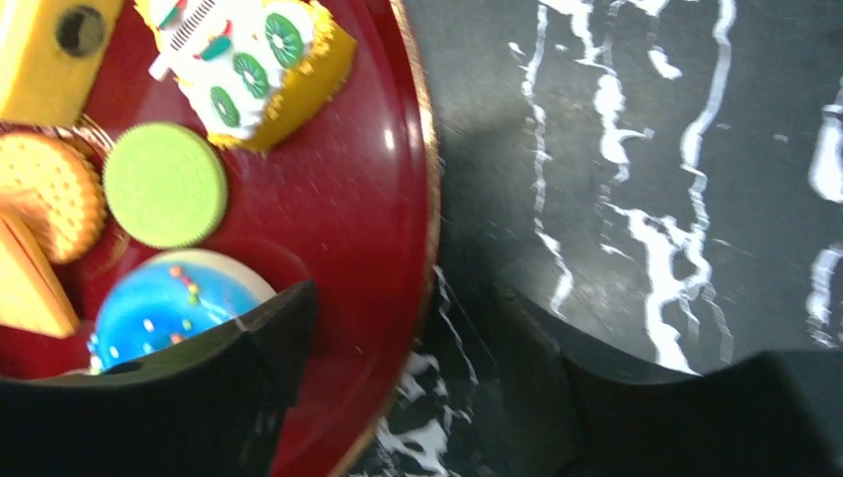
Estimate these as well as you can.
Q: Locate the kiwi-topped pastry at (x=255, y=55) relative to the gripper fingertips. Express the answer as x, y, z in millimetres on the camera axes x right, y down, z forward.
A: (-35, -66, -39)
